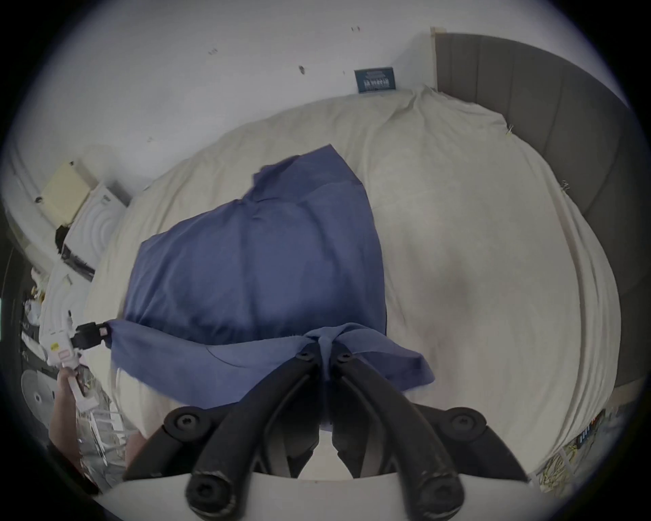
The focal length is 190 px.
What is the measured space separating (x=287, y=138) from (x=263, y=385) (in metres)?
0.564

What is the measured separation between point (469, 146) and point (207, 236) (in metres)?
0.541

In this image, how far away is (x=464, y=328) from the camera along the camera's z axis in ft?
0.521

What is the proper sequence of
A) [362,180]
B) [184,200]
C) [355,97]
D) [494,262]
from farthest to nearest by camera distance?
[355,97] → [184,200] → [362,180] → [494,262]

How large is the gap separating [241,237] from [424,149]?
358mm

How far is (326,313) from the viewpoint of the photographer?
0.629 feet

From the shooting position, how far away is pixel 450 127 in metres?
0.311

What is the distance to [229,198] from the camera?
1.222 feet

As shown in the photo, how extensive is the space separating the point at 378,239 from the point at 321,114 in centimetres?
55.0

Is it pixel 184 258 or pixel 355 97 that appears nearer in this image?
pixel 184 258

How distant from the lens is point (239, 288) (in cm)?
23.5

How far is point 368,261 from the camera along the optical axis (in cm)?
21.0

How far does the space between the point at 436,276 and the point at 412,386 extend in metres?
0.118

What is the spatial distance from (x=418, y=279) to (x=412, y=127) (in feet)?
1.190

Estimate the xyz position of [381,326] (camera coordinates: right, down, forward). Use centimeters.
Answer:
(5.7, 6.6, 18.2)

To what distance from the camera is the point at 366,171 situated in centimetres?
28.8

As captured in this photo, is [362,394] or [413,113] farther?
[413,113]

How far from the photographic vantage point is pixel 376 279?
203 mm

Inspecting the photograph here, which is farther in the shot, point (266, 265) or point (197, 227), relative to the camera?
point (197, 227)

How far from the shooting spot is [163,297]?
0.901 ft

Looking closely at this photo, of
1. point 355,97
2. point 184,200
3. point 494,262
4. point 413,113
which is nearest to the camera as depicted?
point 494,262

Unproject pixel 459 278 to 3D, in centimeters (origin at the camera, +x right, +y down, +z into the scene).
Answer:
(15.0, 2.0, 18.2)

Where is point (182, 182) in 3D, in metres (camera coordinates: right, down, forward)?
(-0.529, -0.288, 0.549)
